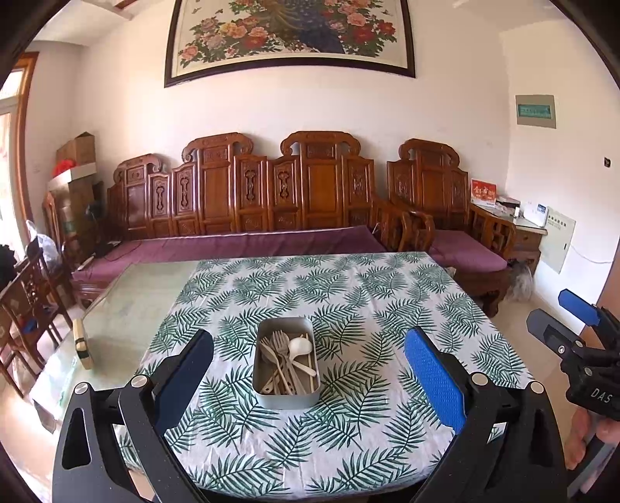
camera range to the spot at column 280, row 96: 1.288 m
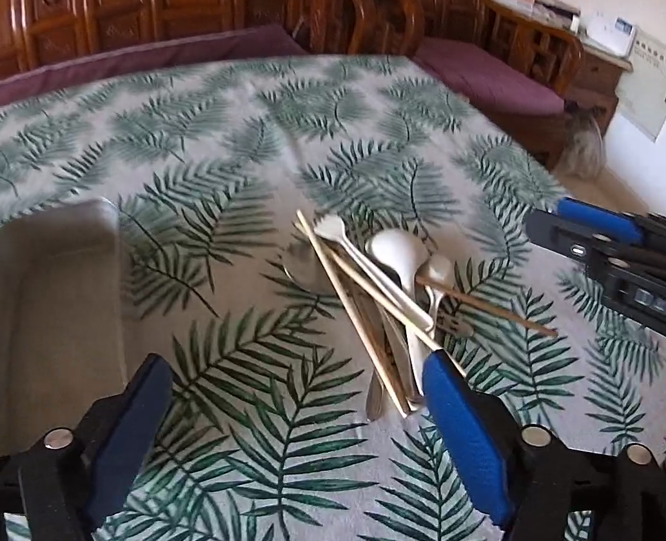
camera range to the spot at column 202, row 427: 0.228 m
